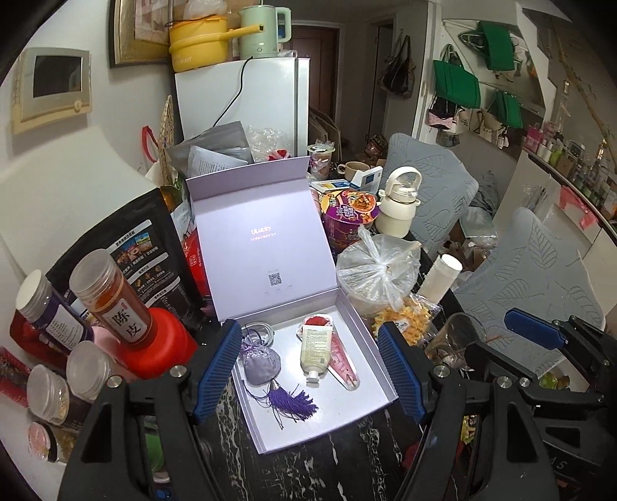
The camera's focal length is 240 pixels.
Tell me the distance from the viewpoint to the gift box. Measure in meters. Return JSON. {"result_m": 0.398}
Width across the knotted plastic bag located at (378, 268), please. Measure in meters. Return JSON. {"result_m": 0.144}
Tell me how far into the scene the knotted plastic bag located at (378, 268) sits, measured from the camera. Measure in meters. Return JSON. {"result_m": 0.395}
